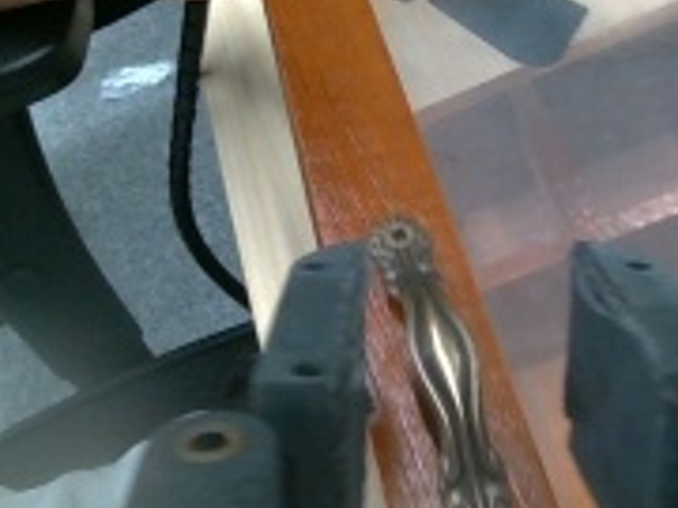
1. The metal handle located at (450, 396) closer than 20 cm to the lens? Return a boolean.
true
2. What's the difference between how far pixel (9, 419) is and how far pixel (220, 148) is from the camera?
about 92 cm
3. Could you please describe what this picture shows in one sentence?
A close-up view shows dark gripper fingers around an ornate metal handle on a reddish-brown wooden edge, with a clear compartment to the right and a grey floor to the left.
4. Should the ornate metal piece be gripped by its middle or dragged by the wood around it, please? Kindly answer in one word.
Middle
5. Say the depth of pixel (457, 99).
about 18 cm
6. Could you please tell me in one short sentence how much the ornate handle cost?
I'm sorry, but the photo can't tell me its price.
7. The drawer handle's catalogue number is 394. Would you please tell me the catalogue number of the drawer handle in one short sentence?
The drawer handle's catalogue number is 394.
